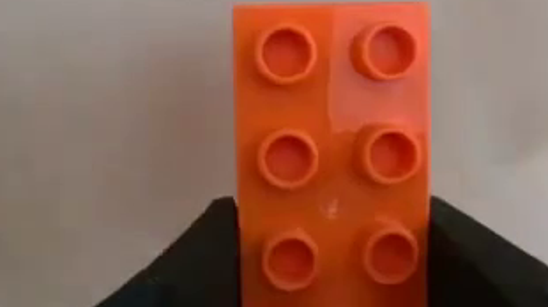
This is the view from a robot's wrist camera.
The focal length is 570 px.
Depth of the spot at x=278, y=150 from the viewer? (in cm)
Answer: 9.1 centimetres, roughly.
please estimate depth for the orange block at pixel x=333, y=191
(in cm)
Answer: 9.1 centimetres from the camera.
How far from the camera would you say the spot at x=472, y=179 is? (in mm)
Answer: Roughly 177 millimetres from the viewpoint.
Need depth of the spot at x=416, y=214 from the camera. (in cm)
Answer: Close to 9.3 centimetres.
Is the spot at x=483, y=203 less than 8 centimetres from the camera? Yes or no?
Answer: no
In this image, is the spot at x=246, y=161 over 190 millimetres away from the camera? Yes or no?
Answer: no
